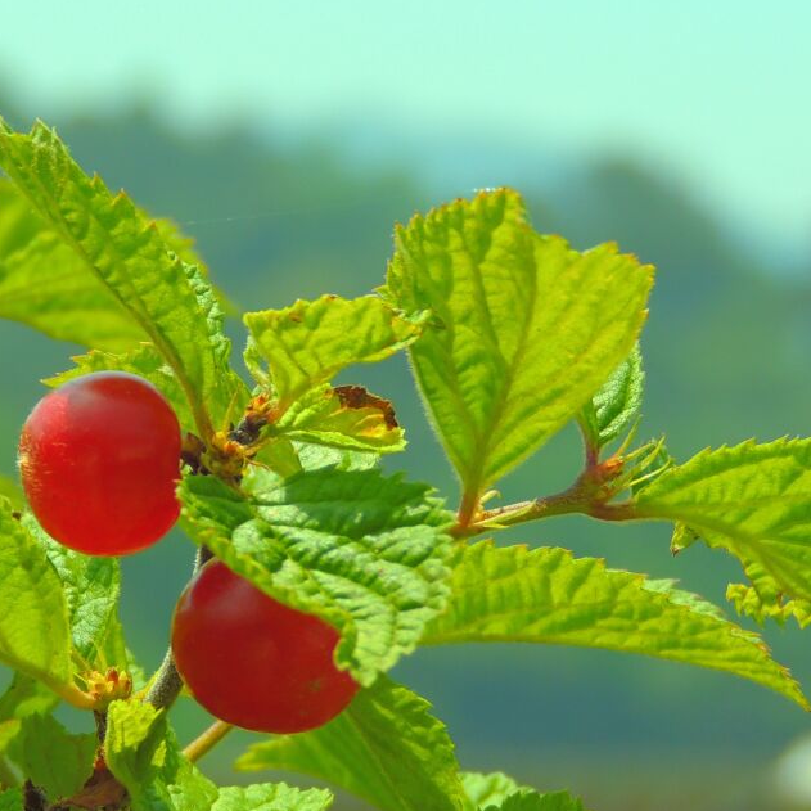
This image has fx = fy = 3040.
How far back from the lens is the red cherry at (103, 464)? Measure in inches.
7.7 inches, roughly.
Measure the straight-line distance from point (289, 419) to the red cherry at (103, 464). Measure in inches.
About 0.5 inches apart.
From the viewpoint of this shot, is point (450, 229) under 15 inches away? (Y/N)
Y.
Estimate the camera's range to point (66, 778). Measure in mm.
It's roughly 203 millimeters from the lens.
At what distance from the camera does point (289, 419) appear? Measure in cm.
Looks like 19.9 centimeters.
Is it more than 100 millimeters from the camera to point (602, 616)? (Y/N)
Y.
